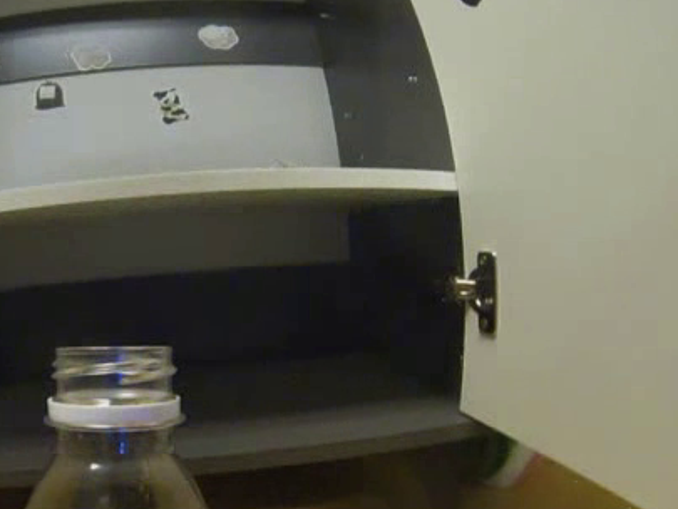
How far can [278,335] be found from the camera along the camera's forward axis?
60.8 cm

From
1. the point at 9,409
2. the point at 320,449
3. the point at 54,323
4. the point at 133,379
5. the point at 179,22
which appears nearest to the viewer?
the point at 133,379

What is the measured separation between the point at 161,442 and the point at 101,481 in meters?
0.018

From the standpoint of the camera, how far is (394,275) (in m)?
0.534

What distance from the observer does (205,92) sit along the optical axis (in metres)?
0.608

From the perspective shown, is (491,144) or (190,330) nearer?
(491,144)

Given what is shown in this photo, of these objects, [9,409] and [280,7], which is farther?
[280,7]

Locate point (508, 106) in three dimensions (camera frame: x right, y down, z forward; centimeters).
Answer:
(12.1, -11.3, 33.7)

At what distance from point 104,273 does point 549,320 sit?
0.440 meters

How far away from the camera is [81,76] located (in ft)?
1.815

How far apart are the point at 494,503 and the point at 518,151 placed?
0.371 meters

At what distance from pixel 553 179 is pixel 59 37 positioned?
1.835 ft

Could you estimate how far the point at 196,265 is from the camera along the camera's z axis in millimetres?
574

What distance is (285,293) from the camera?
2.013 feet

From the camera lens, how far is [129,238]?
54.6 centimetres

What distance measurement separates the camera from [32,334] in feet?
1.632

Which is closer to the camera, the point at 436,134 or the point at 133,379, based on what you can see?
the point at 133,379

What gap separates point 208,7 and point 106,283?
1.397 ft

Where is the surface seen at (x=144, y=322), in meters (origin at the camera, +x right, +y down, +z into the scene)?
(-0.210, 0.082, 0.548)

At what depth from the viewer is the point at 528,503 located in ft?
1.572

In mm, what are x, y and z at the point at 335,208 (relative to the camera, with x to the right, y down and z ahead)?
(-2, -60, 624)

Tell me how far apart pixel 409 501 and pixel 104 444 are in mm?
458

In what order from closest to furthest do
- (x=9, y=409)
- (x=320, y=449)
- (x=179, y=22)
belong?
(x=320, y=449)
(x=9, y=409)
(x=179, y=22)
